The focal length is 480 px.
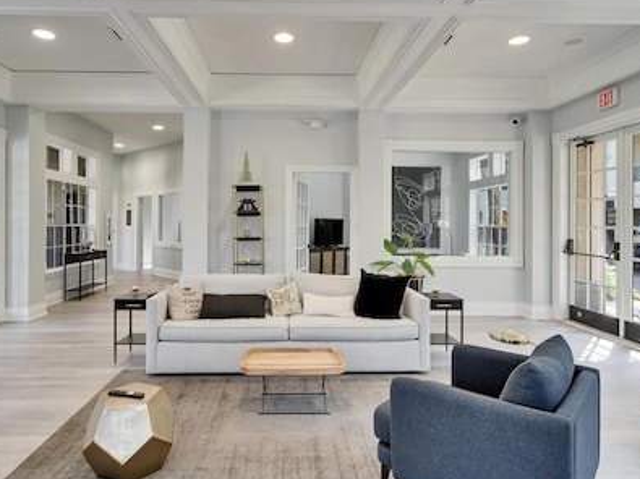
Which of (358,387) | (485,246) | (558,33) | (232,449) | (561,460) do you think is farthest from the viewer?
(485,246)

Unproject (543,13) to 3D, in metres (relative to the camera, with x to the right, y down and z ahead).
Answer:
(1.58, -1.60, 3.36)

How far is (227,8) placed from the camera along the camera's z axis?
10.5 feet

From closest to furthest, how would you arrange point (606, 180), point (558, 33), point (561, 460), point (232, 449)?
point (561, 460), point (232, 449), point (558, 33), point (606, 180)

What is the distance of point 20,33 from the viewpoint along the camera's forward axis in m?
4.37

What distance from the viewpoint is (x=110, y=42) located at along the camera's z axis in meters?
4.63

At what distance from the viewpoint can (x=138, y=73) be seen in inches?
224

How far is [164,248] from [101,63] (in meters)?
6.15

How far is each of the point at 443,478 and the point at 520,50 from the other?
4.51 metres

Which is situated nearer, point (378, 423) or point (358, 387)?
point (378, 423)

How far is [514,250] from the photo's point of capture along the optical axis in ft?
21.6

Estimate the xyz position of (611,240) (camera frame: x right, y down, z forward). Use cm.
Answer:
(333, 0, 559)

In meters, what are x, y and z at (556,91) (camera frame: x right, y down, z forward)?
(2.93, -1.86, 5.96)

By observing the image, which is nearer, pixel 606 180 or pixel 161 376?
pixel 161 376

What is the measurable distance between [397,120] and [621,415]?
4.28 m

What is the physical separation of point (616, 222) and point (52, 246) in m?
7.72

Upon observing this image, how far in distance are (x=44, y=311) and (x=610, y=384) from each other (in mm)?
6589

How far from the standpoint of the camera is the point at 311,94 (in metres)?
5.88

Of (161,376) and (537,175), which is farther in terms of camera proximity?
(537,175)

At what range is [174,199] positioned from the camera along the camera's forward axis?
1084cm

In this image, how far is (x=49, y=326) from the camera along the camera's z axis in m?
5.74

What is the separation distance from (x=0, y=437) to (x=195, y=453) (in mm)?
1226

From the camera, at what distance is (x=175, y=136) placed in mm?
9862
